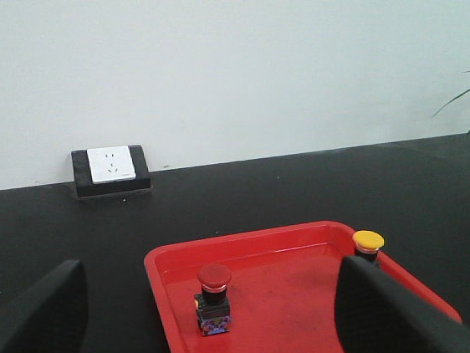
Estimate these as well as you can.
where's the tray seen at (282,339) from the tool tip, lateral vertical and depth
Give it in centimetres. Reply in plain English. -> To touch the tray seen at (282,339), the robot must shift its gripper 8.2 centimeters right, 27.2 centimeters down and 27.7 centimeters forward.
